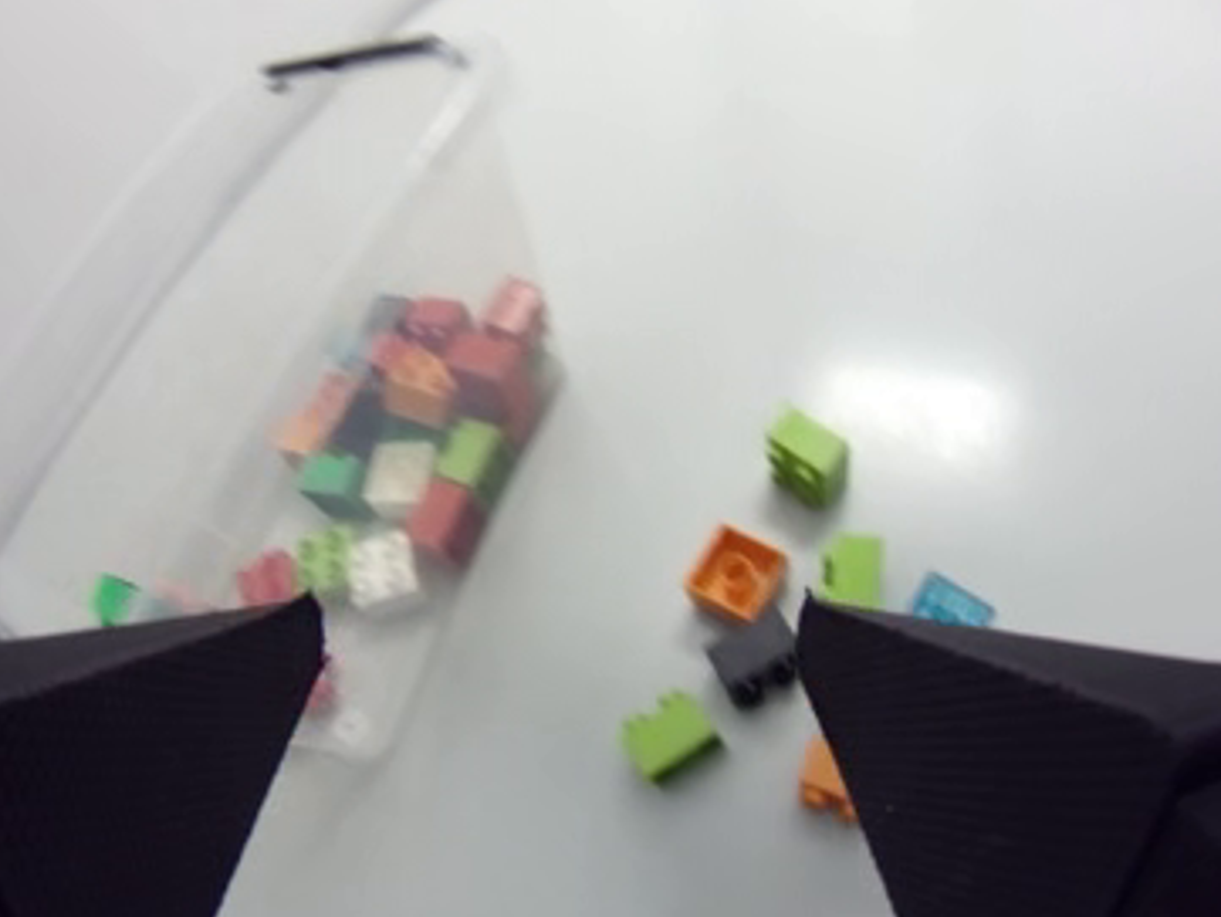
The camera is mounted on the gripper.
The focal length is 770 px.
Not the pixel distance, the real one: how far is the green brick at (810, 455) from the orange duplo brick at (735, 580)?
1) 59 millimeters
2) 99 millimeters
1) 59 millimeters
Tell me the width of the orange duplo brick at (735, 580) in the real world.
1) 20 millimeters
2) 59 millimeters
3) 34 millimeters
3) 34 millimeters
